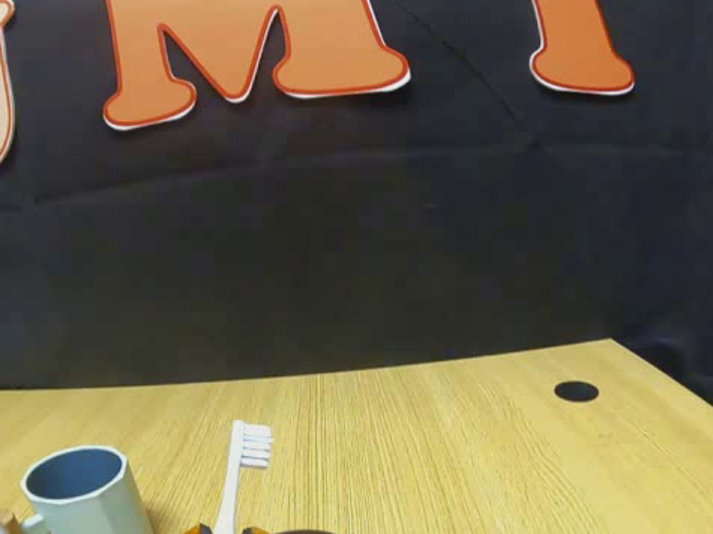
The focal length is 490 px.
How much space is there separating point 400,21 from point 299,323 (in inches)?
16.89

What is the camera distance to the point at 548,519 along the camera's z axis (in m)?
0.291

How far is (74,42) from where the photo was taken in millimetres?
472

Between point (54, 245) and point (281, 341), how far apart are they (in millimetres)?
343

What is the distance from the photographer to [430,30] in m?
0.479

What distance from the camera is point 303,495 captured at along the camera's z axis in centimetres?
34.8

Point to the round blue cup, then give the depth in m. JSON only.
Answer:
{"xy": [89, 507], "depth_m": 0.206}

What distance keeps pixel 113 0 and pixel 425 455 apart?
66.7 centimetres

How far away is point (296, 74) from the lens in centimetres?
49.6

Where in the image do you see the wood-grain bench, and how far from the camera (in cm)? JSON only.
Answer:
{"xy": [530, 522], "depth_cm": 29.1}

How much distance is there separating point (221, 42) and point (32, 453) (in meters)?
0.576

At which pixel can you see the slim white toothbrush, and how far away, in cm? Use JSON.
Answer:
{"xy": [242, 452], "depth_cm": 16.1}

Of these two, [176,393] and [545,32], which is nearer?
[545,32]

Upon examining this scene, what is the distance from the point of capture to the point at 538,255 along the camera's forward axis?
0.565 m

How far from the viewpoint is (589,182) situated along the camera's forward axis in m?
0.531

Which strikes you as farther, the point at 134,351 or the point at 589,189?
the point at 134,351

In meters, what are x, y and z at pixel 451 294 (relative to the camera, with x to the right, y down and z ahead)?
(0.117, 0.035, 0.581)

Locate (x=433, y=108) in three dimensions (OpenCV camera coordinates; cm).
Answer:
(9.4, -19.8, 50.9)

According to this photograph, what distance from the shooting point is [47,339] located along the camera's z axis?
1.951 feet
